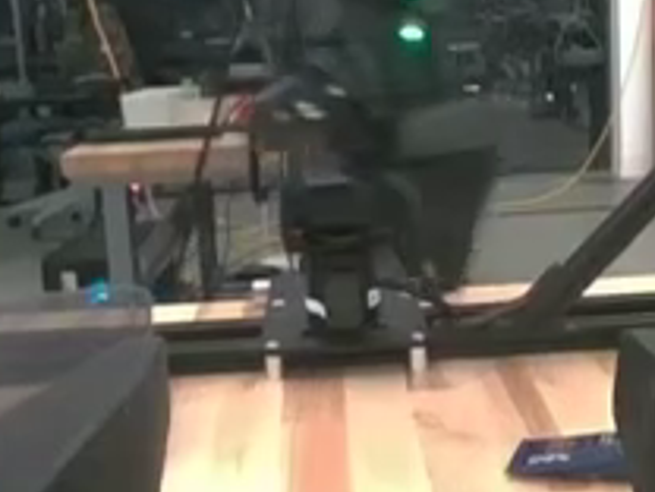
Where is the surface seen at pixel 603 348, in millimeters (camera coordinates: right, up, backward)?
(206, -76, -772)

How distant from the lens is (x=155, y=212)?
2.311 m

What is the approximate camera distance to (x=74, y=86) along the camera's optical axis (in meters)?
3.817

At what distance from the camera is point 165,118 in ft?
6.821

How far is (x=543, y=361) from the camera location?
75.1cm

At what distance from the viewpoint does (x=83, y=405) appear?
0.280 feet

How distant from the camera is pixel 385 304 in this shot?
2.589ft

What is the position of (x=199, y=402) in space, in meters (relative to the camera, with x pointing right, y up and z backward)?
(-0.089, -0.108, -0.719)

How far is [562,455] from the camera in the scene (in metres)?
0.587

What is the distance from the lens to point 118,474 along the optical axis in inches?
3.37

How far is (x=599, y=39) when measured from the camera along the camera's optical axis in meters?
3.774
